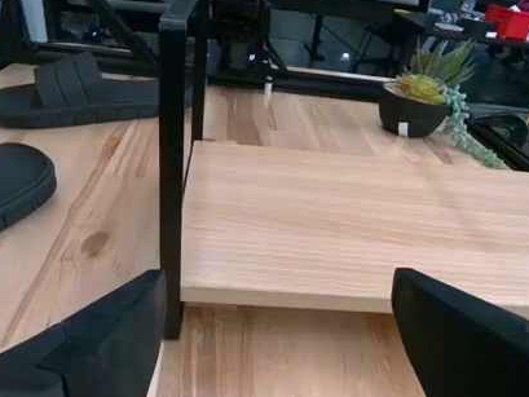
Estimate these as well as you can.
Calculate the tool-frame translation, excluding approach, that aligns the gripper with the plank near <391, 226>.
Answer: Go 99 millimeters right and 64 millimeters down.
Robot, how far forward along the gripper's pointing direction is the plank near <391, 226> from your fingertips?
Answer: 196 millimeters or so.
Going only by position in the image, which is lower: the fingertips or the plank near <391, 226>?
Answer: In the image, the fingertips appear lower than the plank near <391, 226>.
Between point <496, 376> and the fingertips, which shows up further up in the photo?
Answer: The fingertips are further up in the photo.
